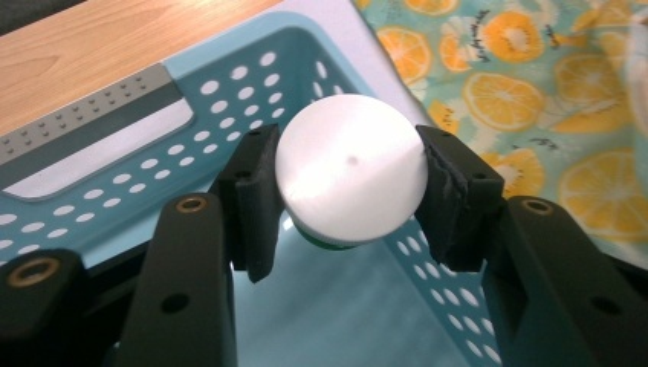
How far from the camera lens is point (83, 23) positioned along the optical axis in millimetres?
259

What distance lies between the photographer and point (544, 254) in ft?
0.19

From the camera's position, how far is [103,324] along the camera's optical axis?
2.39 inches

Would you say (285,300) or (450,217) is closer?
(450,217)

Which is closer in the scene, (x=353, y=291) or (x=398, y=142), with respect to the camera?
(x=398, y=142)

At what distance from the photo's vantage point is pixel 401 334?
0.18 meters

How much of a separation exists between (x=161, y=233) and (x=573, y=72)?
0.28m

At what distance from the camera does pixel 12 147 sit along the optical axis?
123mm

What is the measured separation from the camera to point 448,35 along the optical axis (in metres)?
0.24

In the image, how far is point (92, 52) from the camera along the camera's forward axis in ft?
0.82

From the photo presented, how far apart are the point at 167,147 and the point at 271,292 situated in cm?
9.6

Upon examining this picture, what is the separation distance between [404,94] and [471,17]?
88 millimetres

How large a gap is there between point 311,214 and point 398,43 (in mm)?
198

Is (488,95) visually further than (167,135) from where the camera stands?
Yes

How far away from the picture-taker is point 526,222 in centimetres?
6.6

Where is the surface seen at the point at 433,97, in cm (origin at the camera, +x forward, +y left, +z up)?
(22.5, -7.4, 5.9)

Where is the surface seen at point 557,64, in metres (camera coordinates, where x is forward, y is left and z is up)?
(0.238, -0.169, 0.086)

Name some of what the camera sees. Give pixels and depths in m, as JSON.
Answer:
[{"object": "white-capped container", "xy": [349, 172], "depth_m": 0.081}]
